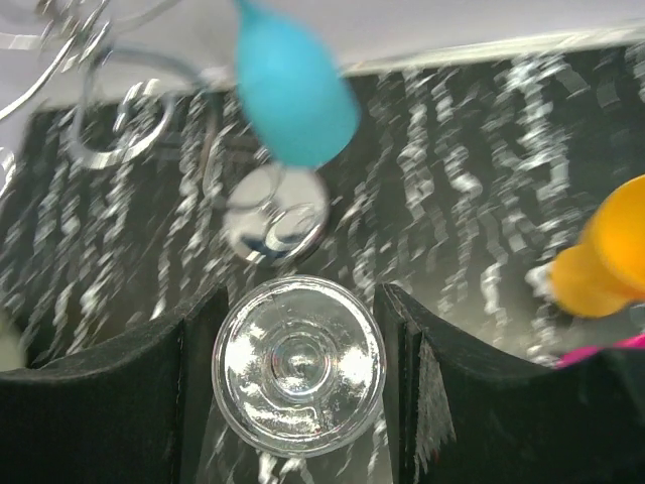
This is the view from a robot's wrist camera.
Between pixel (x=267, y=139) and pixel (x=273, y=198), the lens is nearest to pixel (x=267, y=139).
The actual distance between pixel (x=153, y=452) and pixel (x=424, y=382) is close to 5.6 cm.
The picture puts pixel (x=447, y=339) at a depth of 9.0 cm.
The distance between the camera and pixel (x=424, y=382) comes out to 8.3 cm.
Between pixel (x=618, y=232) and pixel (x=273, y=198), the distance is 36.1 cm.
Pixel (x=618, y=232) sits 26.9 cm from the camera.
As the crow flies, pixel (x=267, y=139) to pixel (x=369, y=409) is 23.0 cm.
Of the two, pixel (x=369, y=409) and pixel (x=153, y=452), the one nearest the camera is pixel (x=153, y=452).
